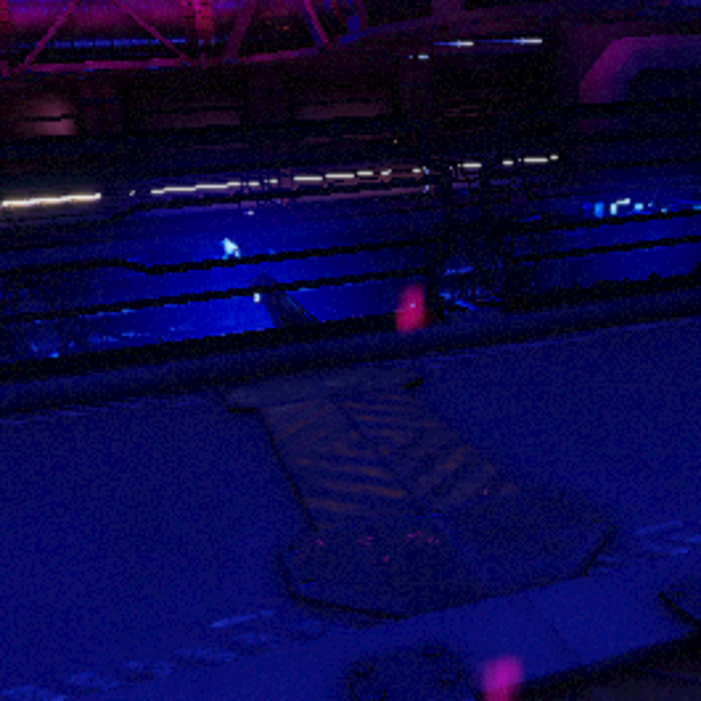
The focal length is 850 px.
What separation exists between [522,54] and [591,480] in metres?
29.9

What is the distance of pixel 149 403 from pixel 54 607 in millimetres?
2331

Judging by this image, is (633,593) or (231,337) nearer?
(633,593)

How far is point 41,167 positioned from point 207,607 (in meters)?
27.6

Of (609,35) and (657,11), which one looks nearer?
(657,11)

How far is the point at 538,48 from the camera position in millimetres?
30027

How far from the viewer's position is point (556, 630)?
191 cm

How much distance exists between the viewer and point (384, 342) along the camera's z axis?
17.9 feet

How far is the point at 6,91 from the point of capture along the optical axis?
27.8 metres

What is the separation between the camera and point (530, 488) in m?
3.14

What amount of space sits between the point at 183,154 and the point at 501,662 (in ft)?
92.9

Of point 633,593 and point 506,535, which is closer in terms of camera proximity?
point 633,593

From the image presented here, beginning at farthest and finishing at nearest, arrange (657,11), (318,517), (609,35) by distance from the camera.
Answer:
(609,35) > (657,11) > (318,517)

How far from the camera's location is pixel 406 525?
9.43 feet

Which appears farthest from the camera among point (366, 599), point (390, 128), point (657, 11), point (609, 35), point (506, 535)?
point (609, 35)

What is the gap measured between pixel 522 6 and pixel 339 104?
11.9m

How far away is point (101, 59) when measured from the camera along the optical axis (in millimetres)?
26515

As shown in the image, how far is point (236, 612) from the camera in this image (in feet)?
8.15

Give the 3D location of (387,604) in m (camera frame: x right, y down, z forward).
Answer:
(0.11, 0.74, 2.36)

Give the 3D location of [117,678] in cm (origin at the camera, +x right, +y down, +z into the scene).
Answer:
(-60, 88, 222)

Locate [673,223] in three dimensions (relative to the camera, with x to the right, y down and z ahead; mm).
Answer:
(7598, -2856, 19559)

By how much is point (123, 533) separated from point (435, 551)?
47.9 inches

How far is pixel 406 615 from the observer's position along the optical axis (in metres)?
2.31
